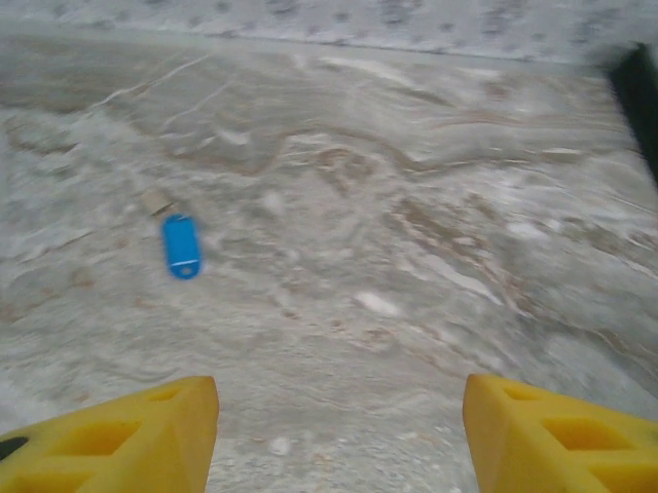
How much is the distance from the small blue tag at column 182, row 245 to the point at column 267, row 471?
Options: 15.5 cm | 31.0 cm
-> 15.5 cm
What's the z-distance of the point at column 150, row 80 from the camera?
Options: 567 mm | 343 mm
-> 343 mm
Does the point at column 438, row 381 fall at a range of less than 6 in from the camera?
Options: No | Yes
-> No
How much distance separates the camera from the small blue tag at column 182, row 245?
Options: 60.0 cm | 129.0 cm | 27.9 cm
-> 27.9 cm
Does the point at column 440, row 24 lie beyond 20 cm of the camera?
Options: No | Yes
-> Yes
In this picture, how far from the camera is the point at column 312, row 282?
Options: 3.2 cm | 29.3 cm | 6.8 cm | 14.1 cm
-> 29.3 cm
